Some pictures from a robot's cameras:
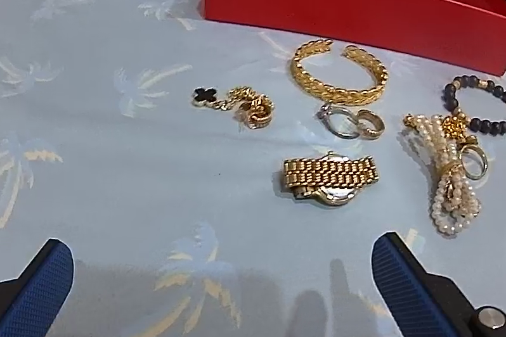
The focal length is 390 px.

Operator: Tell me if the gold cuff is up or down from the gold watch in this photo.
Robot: up
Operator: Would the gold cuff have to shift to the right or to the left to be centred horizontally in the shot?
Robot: left
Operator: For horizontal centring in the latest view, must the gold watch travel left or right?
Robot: left
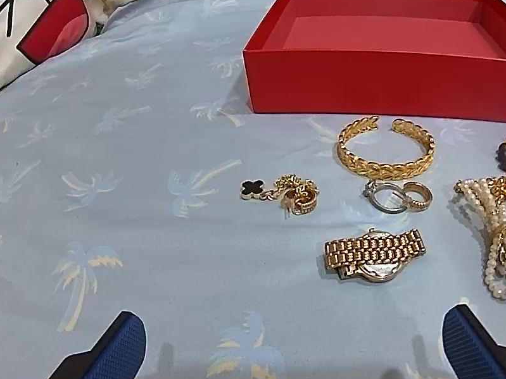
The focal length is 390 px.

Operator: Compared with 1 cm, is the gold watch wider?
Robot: yes
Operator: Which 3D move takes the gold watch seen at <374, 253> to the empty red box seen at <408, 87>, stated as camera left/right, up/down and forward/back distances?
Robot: 4.1 cm to the right, 9.6 cm up, 7.5 cm forward
